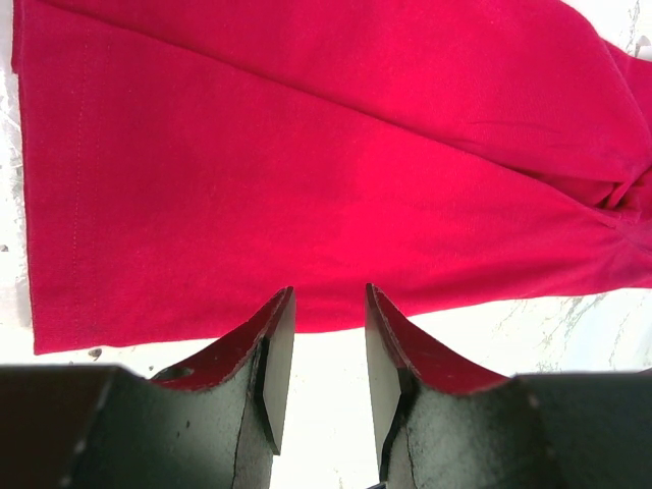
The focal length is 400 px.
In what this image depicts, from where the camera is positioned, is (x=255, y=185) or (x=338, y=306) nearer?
(x=255, y=185)

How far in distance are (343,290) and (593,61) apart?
0.728 feet

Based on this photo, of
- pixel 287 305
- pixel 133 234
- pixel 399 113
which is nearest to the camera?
pixel 287 305

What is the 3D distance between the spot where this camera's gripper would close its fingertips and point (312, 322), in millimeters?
92

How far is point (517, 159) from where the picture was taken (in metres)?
0.266

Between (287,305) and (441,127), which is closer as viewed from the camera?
(287,305)

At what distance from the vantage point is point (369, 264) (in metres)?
0.243

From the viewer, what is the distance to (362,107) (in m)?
0.200

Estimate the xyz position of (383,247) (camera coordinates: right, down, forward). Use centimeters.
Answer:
(3.1, 0.1, 24.2)

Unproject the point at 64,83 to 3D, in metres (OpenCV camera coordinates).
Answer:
(-0.094, -0.058, 0.139)

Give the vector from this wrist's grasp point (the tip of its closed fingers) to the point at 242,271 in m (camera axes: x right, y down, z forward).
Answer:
(-0.043, -0.006, 0.054)

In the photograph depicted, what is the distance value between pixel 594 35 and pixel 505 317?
21.9 centimetres

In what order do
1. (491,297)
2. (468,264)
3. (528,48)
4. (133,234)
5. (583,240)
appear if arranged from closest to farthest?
(133,234)
(528,48)
(468,264)
(491,297)
(583,240)

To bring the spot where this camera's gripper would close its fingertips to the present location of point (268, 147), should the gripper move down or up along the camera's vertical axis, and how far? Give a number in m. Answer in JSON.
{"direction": "up", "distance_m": 0.065}

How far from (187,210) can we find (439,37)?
15.1cm

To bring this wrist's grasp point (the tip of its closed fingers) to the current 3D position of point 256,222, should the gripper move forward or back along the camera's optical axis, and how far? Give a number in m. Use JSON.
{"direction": "forward", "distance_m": 0.048}

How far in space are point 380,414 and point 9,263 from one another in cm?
15.2

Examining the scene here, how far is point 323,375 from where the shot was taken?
0.264 meters

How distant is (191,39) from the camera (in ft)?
0.503

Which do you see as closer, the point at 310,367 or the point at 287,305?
the point at 287,305

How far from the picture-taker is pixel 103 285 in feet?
0.562

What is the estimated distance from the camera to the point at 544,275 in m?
0.329

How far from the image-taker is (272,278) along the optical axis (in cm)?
21.4

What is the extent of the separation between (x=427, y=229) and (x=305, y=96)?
116 millimetres

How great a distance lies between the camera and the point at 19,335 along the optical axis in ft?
0.541

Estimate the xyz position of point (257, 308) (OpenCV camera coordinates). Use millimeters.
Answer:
(-40, 33, 215)

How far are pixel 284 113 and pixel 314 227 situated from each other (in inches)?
2.42
